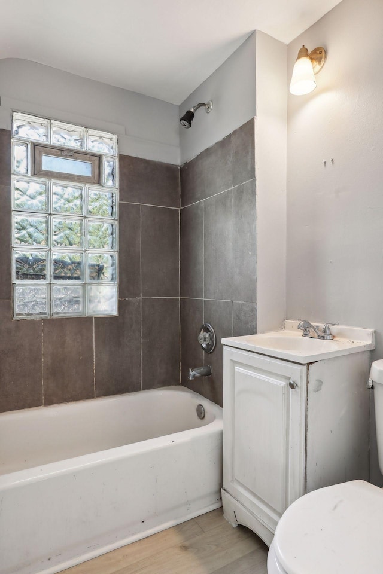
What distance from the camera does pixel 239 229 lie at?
191cm

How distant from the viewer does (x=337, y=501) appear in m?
1.01

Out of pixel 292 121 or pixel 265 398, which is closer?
pixel 265 398

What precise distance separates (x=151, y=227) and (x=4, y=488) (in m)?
1.69

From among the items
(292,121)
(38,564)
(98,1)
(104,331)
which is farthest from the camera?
(104,331)

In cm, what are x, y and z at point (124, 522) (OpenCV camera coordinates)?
(-29, 101, 146)

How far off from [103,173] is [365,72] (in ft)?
5.08

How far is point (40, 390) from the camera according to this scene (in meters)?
2.04

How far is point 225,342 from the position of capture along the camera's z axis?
1603 millimetres

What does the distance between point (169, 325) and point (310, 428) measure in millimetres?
1401

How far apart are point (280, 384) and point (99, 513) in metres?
0.92

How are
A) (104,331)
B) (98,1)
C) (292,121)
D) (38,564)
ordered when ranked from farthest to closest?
1. (104,331)
2. (292,121)
3. (98,1)
4. (38,564)

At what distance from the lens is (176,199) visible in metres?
2.51

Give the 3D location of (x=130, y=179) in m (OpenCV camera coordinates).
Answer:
(-0.41, -0.74, 2.32)

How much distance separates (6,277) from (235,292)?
4.32 feet

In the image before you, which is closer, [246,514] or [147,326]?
[246,514]

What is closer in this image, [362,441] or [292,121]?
[362,441]

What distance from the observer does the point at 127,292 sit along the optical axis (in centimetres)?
230

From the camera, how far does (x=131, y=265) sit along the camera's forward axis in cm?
232

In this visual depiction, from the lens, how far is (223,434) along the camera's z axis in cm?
164

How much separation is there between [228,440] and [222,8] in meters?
2.06

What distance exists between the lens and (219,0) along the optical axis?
1.58 meters

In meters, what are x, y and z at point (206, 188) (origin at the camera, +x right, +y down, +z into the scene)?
(0.10, -0.64, 2.21)
